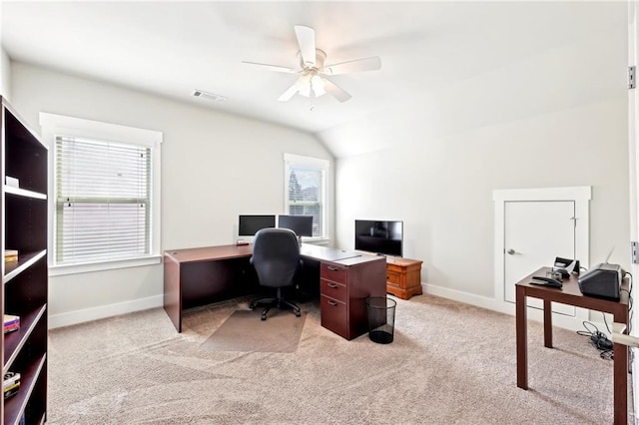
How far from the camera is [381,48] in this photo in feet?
8.25

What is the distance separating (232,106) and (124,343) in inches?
122

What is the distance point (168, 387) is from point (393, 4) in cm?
322

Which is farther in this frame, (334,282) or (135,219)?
(135,219)

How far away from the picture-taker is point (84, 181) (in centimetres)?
317

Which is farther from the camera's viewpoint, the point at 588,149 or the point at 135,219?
the point at 135,219

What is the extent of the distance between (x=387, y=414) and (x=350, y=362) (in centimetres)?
60

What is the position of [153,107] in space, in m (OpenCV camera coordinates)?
(-2.13, -1.35, 3.58)

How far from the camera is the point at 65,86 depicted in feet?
9.92

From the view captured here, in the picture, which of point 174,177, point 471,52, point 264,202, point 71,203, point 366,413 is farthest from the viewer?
point 264,202

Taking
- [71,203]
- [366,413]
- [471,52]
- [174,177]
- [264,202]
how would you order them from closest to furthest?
[366,413]
[471,52]
[71,203]
[174,177]
[264,202]

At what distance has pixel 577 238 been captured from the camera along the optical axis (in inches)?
117

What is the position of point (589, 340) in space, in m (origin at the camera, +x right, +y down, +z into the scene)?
(2.61, 1.24, 2.71)

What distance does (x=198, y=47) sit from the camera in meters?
2.53

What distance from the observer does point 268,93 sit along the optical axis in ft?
11.5

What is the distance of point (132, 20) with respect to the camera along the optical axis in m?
2.18

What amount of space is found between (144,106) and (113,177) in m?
0.97

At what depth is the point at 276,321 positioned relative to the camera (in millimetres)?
3215

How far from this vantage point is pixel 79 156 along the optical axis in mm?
3150

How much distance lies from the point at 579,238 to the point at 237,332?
3.74 m

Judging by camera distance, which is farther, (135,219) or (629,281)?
(135,219)

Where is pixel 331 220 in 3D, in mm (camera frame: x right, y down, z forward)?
(257, 175, 5754)

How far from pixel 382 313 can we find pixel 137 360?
2283mm
